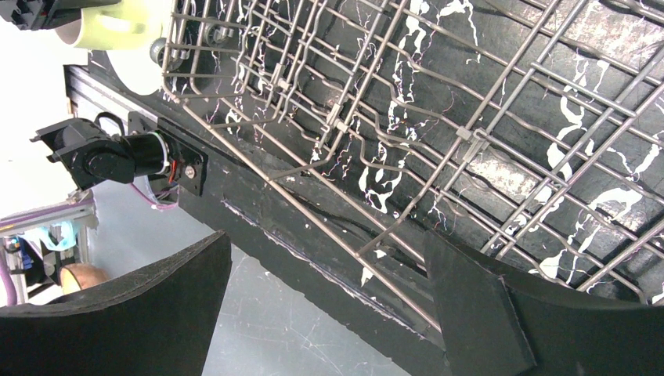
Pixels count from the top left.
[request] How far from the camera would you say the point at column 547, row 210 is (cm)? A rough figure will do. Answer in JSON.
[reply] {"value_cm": 26}
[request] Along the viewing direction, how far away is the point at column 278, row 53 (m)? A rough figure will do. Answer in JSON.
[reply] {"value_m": 0.37}
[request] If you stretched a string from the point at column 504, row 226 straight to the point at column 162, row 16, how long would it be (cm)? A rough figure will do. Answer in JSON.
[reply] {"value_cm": 45}
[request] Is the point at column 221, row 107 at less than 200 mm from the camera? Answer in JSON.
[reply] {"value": false}
